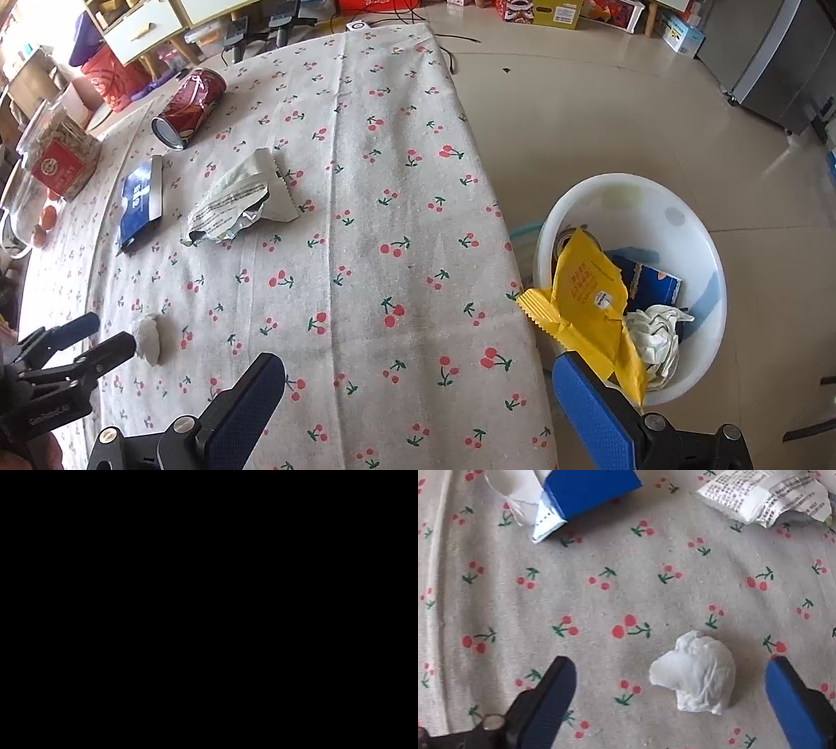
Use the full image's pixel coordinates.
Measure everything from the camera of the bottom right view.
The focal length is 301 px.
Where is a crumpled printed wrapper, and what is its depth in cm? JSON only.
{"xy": [767, 488], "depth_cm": 16.2}
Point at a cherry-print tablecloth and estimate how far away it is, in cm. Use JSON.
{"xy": [438, 594], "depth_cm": 12.6}
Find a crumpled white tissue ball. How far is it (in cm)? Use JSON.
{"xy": [693, 676], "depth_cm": 12.4}
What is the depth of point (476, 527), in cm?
14.7
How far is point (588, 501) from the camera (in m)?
0.146
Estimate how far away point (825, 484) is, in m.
0.211
